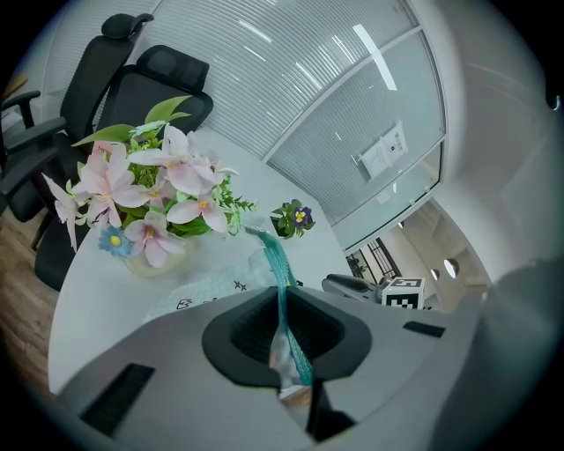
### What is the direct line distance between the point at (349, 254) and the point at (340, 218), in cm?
Roughly 111.8 cm.

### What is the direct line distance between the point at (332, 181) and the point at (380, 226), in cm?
Roughly 144.6 cm.

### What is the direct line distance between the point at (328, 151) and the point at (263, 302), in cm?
Roughly 101.5 cm.

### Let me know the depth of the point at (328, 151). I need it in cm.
Roughly 84.7 cm.

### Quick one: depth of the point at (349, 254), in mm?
Roughly 2189 mm.

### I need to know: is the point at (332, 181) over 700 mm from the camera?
Yes.

